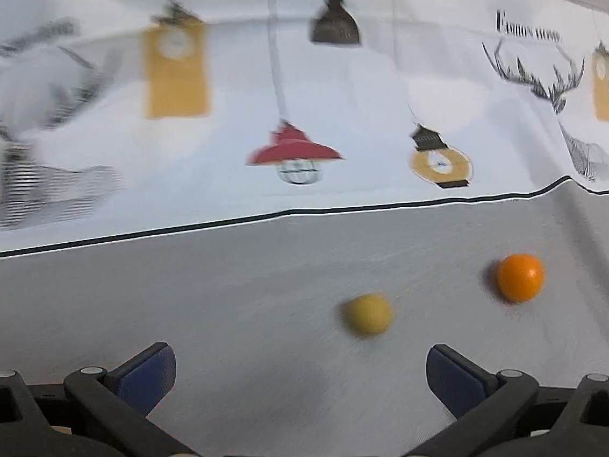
- the small yellow fruit grasp width: 3.3 cm
- the small yellow fruit distance to camera: 24.5 cm
- distance from the grey cloth near column 153, row 322 to the small yellow fruit near column 366, row 315: 13.6 cm
- the grey cloth distance from lens: 24.1 cm
